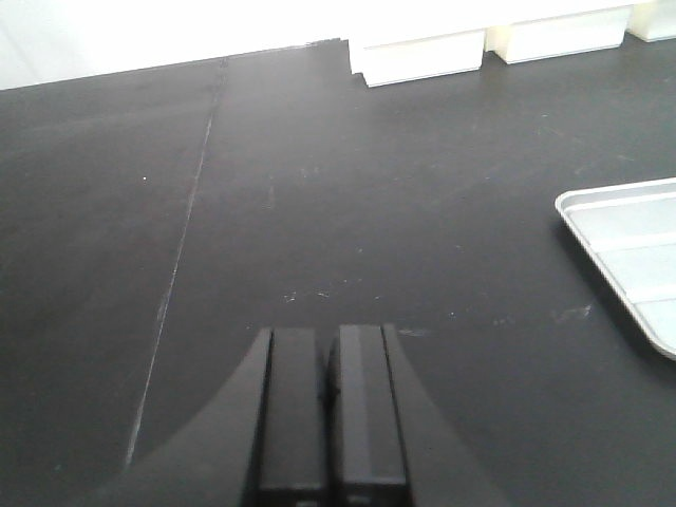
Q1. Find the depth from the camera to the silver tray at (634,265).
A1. 30.6 cm.

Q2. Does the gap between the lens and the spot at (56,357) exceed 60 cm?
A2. Nope.

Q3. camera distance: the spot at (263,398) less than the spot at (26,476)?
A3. Yep.

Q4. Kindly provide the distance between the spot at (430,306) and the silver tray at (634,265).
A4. 12.0 cm.

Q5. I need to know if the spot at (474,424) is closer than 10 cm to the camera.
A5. Nope.

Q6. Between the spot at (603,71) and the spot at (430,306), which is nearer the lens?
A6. The spot at (430,306).

